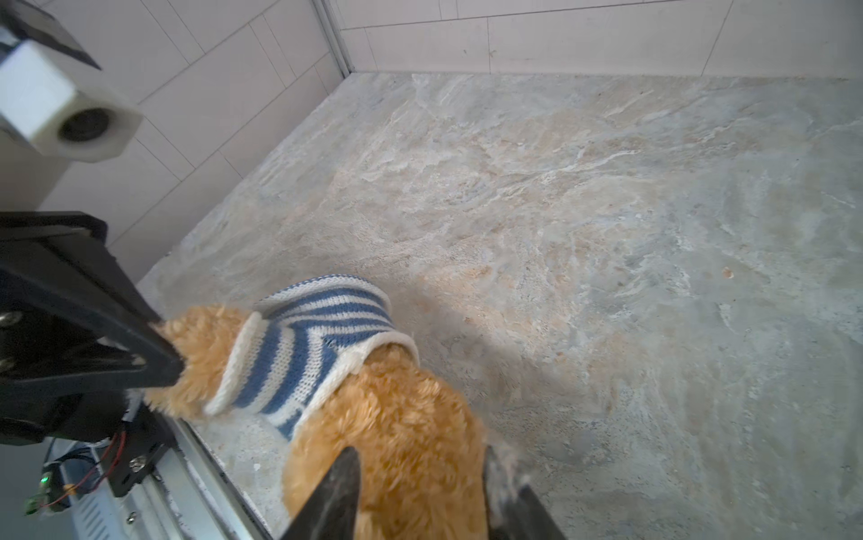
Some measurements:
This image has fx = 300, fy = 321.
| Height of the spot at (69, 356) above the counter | 21.0cm |
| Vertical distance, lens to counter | 29.6cm |
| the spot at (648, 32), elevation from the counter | 3.6cm |
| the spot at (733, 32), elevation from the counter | 3.3cm |
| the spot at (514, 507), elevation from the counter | 20.9cm |
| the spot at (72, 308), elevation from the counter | 23.1cm |
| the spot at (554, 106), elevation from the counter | 0.0cm |
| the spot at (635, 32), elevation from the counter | 3.7cm |
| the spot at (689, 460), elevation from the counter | 0.0cm |
